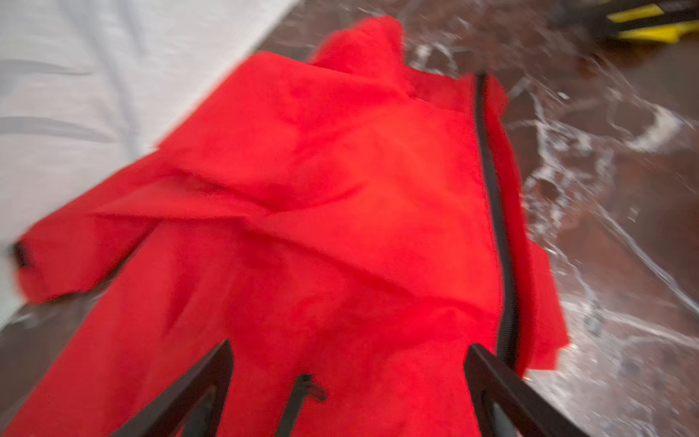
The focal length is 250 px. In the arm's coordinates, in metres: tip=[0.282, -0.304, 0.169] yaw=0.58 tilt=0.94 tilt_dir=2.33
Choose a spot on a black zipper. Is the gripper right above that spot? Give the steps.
Black zipper: at (508, 330)
Where the gripper would land: (382, 350)
Gap right in the image ~ 0.099 m
Gap up in the image ~ 0.013 m
Image right, in the arm's axes = (cos(yaw), sin(yaw)) = (cos(0.58), sin(0.58)) = (0.836, 0.548)
Image up, in the arm's axes = (-sin(yaw), cos(yaw)) = (-0.548, 0.836)
Move = gap right * image right + gap up * image up = 0.099 * (0.836, 0.548) + 0.013 * (-0.548, 0.836) = (0.076, 0.065) m
Target = tip + move = (0.282, -0.304) + (0.076, 0.065) = (0.358, -0.239) m
Length of the move = sqrt(0.076**2 + 0.065**2) = 0.100 m
Lined up (within 0.02 m)? 0.100 >= 0.02, so no
